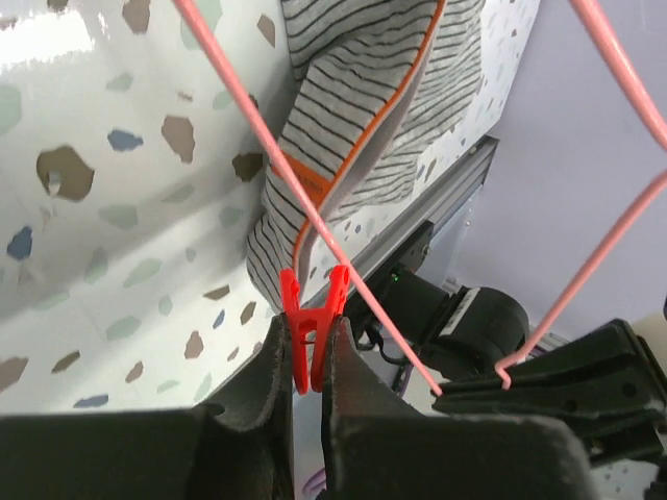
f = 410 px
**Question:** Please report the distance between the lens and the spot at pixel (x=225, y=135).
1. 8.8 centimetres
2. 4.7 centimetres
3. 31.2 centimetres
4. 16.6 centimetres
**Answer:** 4.

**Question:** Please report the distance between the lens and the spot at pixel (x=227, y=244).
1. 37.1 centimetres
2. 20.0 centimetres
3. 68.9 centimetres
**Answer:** 2.

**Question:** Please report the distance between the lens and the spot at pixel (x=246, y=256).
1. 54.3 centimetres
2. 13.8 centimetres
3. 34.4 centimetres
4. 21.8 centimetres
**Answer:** 4.

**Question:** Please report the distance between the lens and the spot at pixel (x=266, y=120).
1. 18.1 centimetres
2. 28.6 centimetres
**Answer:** 1.

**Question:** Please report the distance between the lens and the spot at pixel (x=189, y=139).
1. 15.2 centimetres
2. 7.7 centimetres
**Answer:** 1.

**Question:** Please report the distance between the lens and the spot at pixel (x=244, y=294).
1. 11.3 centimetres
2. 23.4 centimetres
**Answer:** 2.

